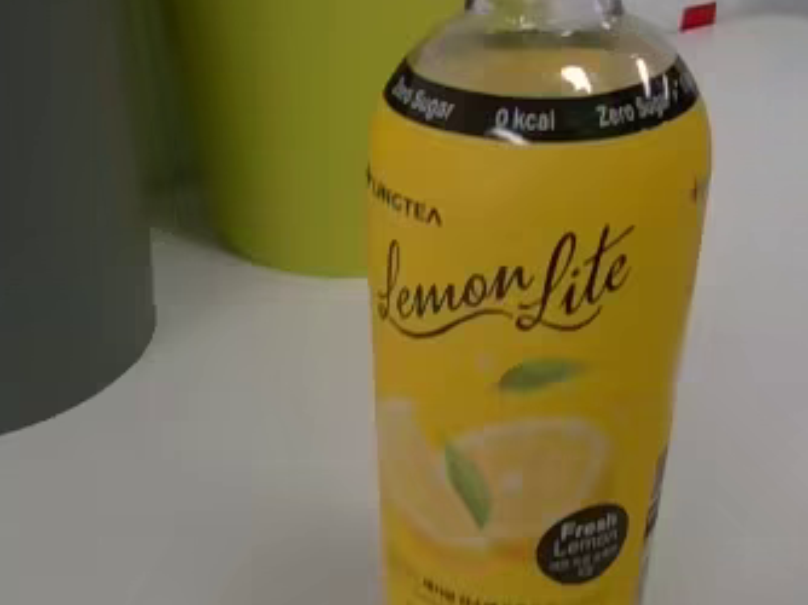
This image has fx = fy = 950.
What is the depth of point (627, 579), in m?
0.204
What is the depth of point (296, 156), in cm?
41.7
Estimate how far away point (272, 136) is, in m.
0.415
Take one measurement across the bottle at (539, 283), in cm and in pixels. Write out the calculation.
Real size ≈ 5.8 cm
Opposite edges: (371, 283), (693, 283)
Apparent size = 693 − 371 = 322 px
